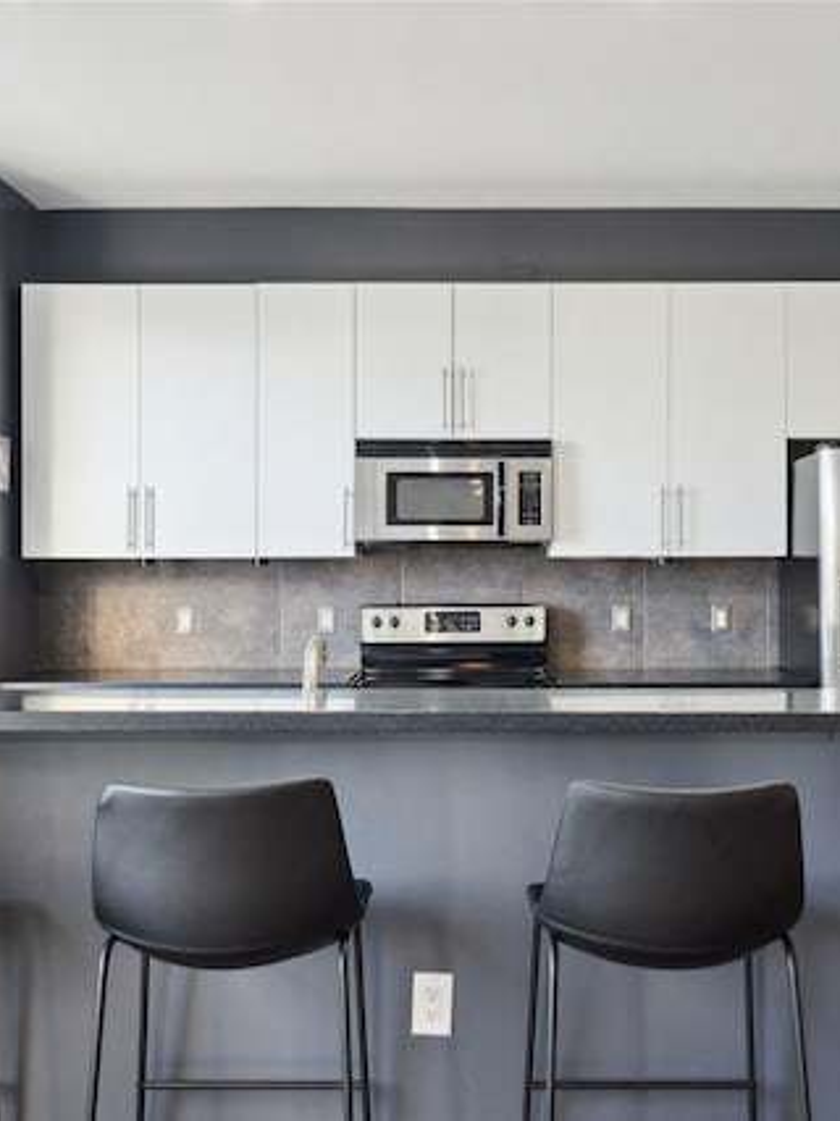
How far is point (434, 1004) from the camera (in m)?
2.189
